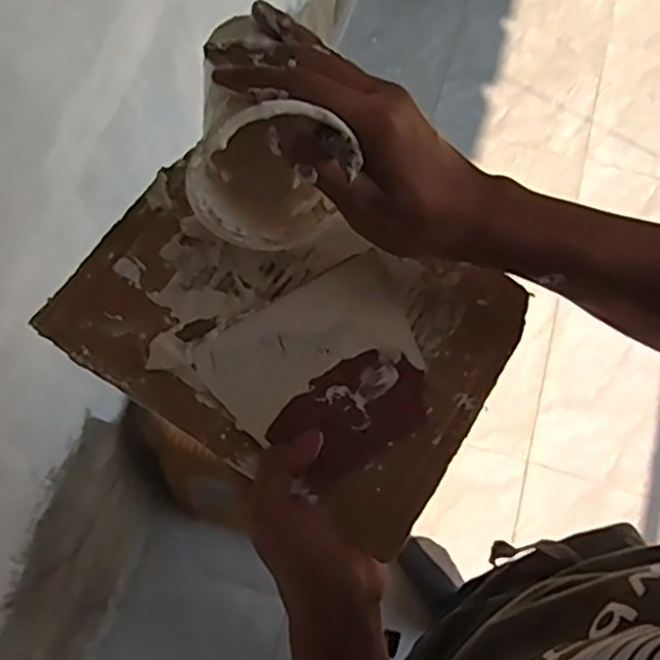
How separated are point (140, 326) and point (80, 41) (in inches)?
16.98

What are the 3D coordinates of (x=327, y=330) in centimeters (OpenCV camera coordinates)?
(-0.1, 0.0, 40.4)

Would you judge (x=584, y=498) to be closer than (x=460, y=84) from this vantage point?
Yes

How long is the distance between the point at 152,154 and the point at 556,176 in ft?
3.613

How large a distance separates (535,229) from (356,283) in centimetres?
10.6

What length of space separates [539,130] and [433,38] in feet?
1.283

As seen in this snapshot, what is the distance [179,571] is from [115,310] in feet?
3.389

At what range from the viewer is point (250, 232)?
376 mm

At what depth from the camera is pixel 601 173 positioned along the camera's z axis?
1695mm

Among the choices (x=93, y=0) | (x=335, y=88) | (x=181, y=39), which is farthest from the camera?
(x=181, y=39)

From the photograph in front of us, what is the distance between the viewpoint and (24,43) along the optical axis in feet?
2.009

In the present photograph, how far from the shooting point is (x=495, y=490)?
1.432 meters

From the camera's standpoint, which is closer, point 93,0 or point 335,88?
point 335,88

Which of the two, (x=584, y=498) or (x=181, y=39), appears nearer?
(x=181, y=39)

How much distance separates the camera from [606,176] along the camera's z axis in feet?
5.550

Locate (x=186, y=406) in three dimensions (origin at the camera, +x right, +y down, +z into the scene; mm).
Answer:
(-80, 43, 389)

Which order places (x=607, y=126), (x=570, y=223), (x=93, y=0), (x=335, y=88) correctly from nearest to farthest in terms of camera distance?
(x=335, y=88) → (x=570, y=223) → (x=93, y=0) → (x=607, y=126)

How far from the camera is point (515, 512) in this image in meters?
1.420

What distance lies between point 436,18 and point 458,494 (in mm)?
1273

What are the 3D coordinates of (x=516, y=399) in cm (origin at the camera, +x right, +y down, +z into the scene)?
(39.3, 14.7, 147.2)

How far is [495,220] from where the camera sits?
0.359 m

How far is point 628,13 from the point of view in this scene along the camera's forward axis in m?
1.844

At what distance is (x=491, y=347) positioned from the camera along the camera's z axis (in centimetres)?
42.1
